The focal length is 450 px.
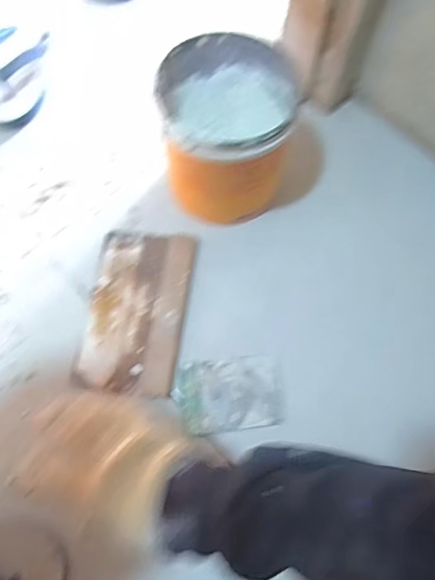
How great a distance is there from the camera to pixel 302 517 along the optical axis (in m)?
0.286

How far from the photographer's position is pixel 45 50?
2.090 feet

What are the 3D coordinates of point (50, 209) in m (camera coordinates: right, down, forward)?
(-0.219, -0.105, 0.587)

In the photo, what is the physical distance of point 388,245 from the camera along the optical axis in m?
0.601

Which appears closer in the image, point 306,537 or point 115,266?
point 306,537

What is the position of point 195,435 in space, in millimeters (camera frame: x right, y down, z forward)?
(-24, 159, 486)

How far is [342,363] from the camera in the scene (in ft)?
1.816

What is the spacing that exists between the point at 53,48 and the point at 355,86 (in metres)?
0.438

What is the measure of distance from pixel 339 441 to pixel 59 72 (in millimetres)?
612

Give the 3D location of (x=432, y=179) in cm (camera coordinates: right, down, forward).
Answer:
(30.0, -15.4, 62.2)

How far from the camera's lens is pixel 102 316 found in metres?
0.533

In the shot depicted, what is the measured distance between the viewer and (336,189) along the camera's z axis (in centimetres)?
62.9

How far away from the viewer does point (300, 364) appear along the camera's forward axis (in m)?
0.554

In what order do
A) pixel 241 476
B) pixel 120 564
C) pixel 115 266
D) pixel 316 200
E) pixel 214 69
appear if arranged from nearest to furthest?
pixel 241 476 < pixel 120 564 < pixel 214 69 < pixel 115 266 < pixel 316 200

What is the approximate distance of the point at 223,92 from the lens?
1.735 feet

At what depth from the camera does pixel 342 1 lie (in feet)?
1.656

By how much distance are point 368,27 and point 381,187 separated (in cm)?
20.0

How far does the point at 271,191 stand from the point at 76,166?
270 millimetres

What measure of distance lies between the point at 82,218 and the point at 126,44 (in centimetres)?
28.0

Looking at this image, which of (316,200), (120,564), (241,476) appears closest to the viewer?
(241,476)

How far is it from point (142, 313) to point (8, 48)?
421 mm

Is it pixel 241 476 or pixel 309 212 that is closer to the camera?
pixel 241 476

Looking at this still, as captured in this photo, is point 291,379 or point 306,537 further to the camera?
point 291,379
